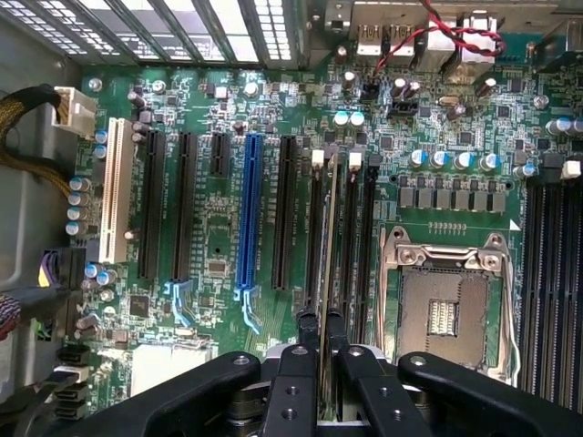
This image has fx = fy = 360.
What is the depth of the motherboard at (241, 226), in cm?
21.8
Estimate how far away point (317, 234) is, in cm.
21.2
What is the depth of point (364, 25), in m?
0.197
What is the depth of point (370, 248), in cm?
20.9
